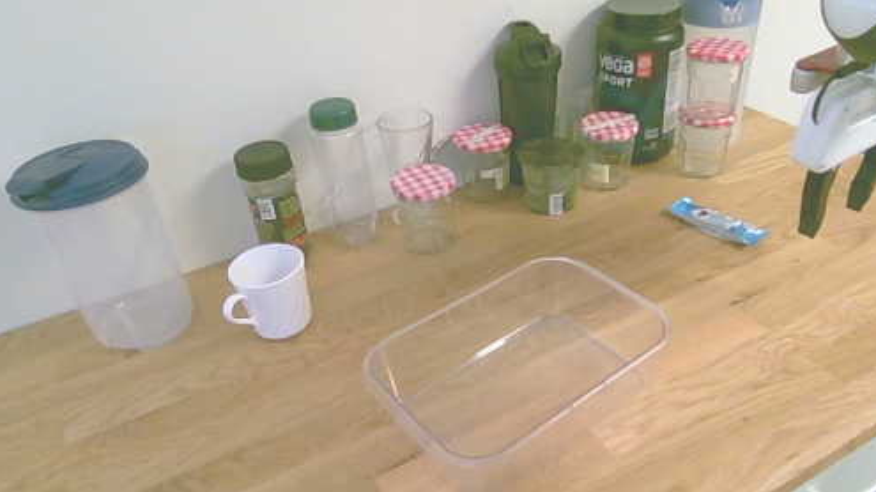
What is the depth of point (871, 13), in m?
0.495
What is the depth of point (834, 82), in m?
0.616
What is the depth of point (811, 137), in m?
0.638
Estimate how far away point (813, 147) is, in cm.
64.0
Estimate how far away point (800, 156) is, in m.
0.653
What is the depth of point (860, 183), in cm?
76.3
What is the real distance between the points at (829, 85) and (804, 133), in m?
0.048
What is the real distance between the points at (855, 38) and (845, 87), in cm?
11.8
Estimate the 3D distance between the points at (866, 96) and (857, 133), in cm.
3.9
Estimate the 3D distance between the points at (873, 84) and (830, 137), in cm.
6.2
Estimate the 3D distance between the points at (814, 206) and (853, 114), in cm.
10.8
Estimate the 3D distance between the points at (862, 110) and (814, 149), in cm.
6.0
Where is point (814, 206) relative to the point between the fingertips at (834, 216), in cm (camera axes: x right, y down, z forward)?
-4.4, -0.7, -4.7
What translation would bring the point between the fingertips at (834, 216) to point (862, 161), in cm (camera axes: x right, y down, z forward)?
2.6, -5.9, -0.9
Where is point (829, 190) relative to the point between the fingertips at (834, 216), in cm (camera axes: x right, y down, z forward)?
-3.9, -2.1, -6.4
